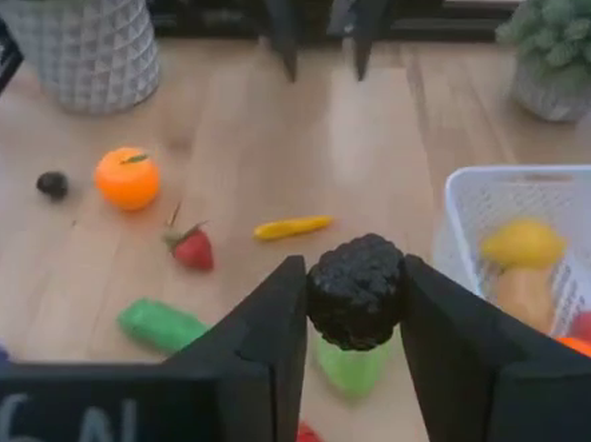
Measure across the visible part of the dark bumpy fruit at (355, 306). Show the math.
Actual size ≈ 2.6 cm
Opposite edges: (355, 239), (355, 349)
Apparent size = 349 - 239 = 110 px
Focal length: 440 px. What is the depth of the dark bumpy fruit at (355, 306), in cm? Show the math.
Distance = focal length * actual size / apparent size = 440 * 2.6 / 110 = 10.4 cm
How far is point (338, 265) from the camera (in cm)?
10.1
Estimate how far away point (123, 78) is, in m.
0.447
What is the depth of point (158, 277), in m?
0.354
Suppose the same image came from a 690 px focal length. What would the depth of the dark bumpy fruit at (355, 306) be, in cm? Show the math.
Distance = focal length * actual size / apparent size = 690 * 2.6 / 110 = 16.3 cm
